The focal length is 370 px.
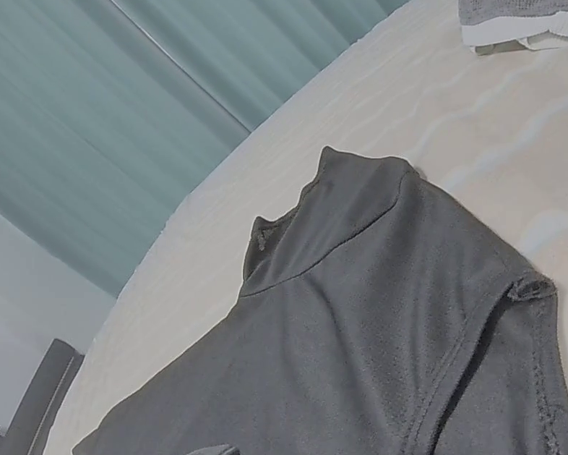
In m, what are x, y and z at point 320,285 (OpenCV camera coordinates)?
(0.023, 0.038, 0.245)

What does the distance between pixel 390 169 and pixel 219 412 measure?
8.16 inches

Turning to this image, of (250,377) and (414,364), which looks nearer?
(414,364)

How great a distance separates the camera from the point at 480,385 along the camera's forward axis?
0.11 metres

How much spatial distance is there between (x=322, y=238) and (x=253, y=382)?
0.382ft

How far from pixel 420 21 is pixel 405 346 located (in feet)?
2.25

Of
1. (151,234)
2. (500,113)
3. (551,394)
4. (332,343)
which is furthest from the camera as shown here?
(151,234)

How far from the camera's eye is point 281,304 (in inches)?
10.76

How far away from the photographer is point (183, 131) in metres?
1.82

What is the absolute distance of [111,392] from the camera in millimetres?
571

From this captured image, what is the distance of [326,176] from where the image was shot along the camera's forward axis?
0.36 metres

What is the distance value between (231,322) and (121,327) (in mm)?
651

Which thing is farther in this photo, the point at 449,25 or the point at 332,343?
the point at 449,25

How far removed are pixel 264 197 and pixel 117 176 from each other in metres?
1.75

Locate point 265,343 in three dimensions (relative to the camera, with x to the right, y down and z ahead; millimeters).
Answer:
(-15, 78, 256)

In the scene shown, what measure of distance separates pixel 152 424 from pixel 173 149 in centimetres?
169.7

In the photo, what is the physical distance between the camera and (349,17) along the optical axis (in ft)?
4.54

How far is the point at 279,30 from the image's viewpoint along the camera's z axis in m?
1.48

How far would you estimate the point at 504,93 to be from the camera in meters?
0.23

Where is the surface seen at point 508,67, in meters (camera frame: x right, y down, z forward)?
(0.170, -0.134, 0.252)

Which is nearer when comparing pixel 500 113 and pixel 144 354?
pixel 500 113

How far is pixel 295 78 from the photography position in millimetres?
1567

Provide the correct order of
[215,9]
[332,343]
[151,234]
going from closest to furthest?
[332,343], [215,9], [151,234]
